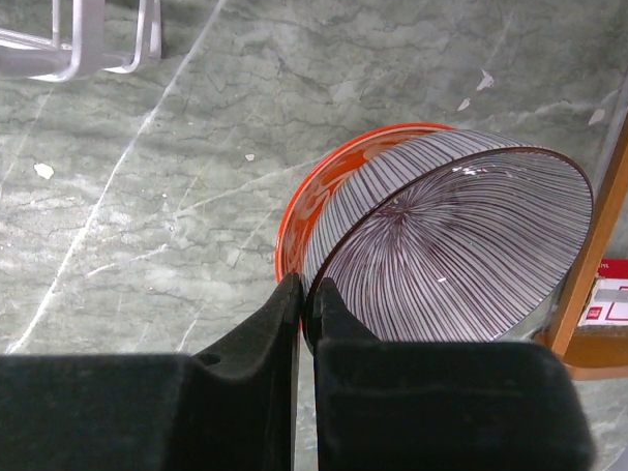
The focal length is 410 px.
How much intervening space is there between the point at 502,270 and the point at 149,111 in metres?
0.178

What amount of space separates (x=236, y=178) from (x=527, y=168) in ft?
0.447

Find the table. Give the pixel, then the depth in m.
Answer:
[145, 196], 0.209 m

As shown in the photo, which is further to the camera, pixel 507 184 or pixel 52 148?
pixel 52 148

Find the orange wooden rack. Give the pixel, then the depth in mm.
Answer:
(609,206), 224 mm

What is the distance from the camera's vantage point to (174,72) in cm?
18.9

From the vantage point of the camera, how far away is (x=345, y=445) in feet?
0.097

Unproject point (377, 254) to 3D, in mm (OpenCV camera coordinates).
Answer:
(28, 8, 179)

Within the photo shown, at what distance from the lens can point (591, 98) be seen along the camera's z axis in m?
0.226

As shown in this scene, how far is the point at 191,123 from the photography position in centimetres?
19.9

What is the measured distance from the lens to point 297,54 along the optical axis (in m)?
0.194

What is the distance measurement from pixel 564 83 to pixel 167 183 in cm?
22.2

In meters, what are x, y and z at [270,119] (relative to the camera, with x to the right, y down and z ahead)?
(-0.022, -0.058, 0.204)

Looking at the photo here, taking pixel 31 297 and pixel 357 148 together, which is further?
pixel 31 297

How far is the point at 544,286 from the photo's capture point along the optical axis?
6.73 inches

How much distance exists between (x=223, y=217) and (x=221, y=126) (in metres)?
0.048

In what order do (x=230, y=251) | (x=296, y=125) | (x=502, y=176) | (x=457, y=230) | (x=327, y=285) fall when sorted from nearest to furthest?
1. (x=327, y=285)
2. (x=502, y=176)
3. (x=457, y=230)
4. (x=296, y=125)
5. (x=230, y=251)

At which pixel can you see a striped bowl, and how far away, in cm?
(454, 238), 18.1 cm

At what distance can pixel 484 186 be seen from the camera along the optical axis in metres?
0.162

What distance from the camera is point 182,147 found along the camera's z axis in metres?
0.203

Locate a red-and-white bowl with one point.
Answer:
[325,190]
